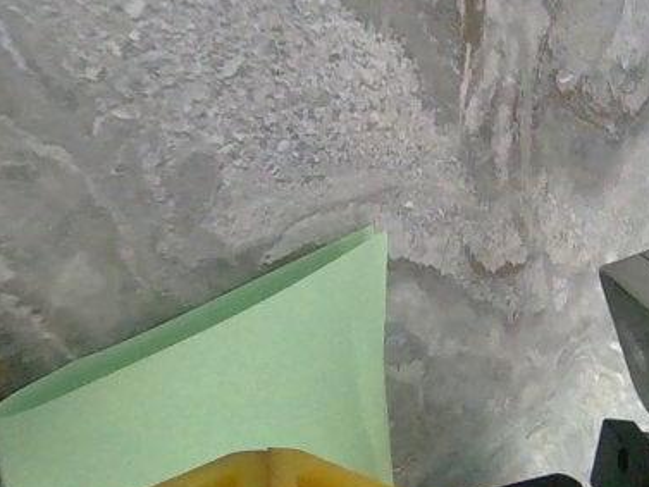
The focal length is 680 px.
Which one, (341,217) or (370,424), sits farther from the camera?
(370,424)

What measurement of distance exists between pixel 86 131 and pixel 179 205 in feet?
0.075

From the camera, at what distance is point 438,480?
0.684 ft

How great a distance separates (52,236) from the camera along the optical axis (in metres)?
0.104

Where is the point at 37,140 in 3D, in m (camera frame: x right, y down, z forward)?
(-0.044, -0.016, 0.099)

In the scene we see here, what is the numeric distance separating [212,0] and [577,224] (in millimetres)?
182

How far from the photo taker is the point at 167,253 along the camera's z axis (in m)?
0.121

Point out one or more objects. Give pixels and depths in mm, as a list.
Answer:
- sheet (210,398): 133 mm

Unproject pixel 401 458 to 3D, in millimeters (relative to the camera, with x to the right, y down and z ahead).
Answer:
(21, 60, 191)

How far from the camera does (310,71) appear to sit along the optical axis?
14.2 centimetres

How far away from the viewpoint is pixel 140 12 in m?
0.110

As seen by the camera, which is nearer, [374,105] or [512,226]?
[374,105]

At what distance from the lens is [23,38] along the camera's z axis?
9.6 centimetres

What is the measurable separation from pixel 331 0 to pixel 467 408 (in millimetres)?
132

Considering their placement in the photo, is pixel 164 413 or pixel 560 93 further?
pixel 560 93

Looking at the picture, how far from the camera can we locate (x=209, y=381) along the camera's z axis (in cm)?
13.2

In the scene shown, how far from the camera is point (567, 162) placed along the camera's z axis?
24.4 centimetres

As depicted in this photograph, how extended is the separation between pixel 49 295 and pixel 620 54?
0.239 m
